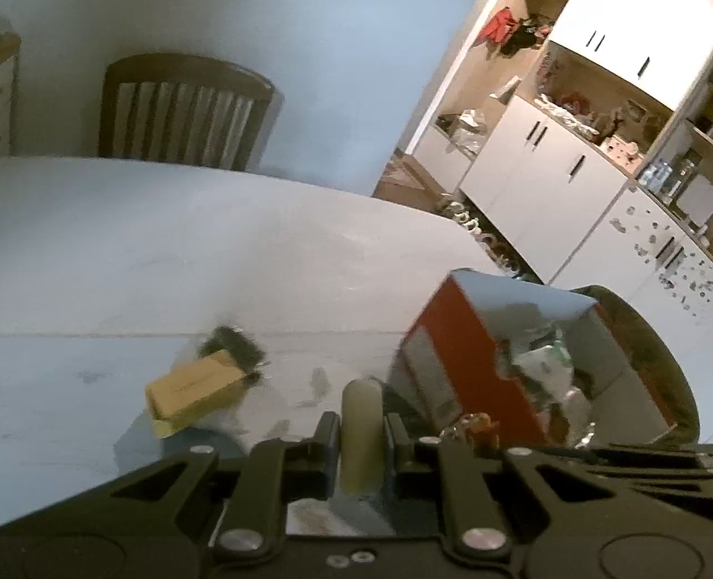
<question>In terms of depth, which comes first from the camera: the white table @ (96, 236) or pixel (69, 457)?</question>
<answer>pixel (69, 457)</answer>
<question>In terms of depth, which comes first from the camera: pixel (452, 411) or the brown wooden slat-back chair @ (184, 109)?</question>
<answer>pixel (452, 411)</answer>
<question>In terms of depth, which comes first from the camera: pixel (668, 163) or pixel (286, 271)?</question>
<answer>pixel (286, 271)</answer>
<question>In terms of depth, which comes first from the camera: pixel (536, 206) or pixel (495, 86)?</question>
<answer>pixel (536, 206)</answer>
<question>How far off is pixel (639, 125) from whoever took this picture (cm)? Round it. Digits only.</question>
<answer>188</answer>
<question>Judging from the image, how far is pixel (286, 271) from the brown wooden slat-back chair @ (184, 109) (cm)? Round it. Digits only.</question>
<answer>80</answer>
